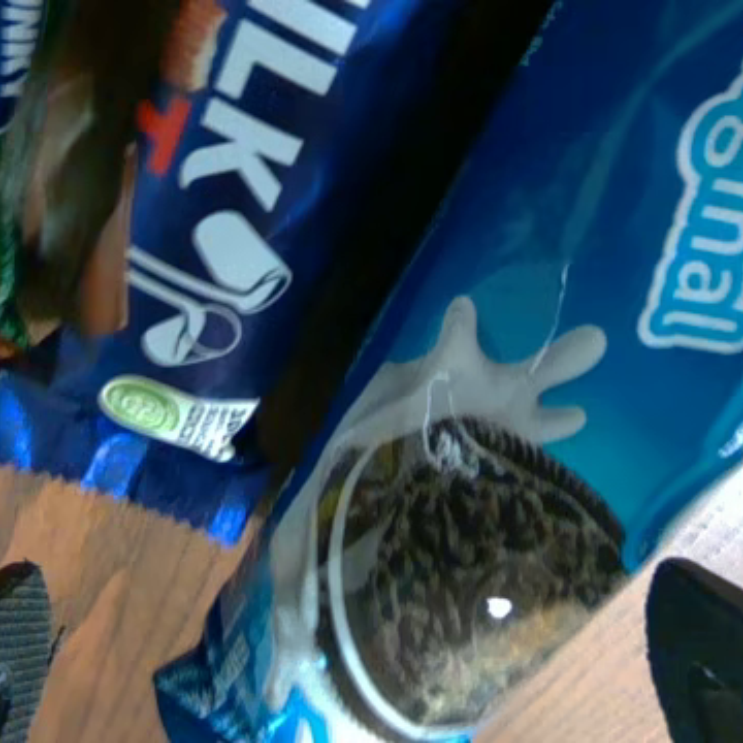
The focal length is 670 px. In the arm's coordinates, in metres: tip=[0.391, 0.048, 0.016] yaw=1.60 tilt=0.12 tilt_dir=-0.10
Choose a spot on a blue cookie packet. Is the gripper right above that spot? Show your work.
Blue cookie packet: pixel (727, 147)
Going straight down, the gripper lands at: (337, 614)
Error right in the picture ≈ 0.031 m
Error up in the picture ≈ 0.066 m
Picture right, in the arm's axes = (cos(yaw), sin(yaw)) = (cos(1.60), sin(1.60)) = (-0.029, 1.000)
Picture up, in the arm's axes = (-sin(yaw), cos(yaw)) = (-1.000, -0.029)
Move = error right × picture right + error up × picture up = 0.031 × (-0.029, 1.000) + 0.066 × (-1.000, -0.029) = (-0.067, 0.029) m
New position = tip + move = (0.391, 0.048) + (-0.067, 0.029) = (0.324, 0.077) m
Distance to move = √((-0.067)² + 0.029²) = 0.073 m
Lined up (within 0.02 m)? 0.073 ≥ 0.02, so no
